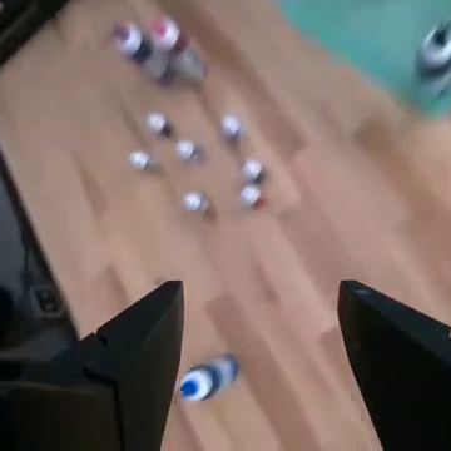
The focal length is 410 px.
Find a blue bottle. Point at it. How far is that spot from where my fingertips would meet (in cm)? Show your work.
Where the fingertips would meet: at (262, 296), depth ≈ 10.9 cm
Blue bottle: at (211, 376), depth ≈ 40.3 cm
Ahead = object depth - fingertip depth = 40.3 - 10.9 = 29.4 cm
Right of the fingertips ≈ -2.3 cm
Down from the fingertips ≈ 13.0 cm
Straight-line distance = sqrt(ahead^2 + right^2 + down^2) = sqrt(29.4^2 + (-2.3)^2 + 13.0^2) = 32.2 cm
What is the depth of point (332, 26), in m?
0.499
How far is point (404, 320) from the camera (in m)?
0.079
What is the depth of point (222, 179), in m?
0.520
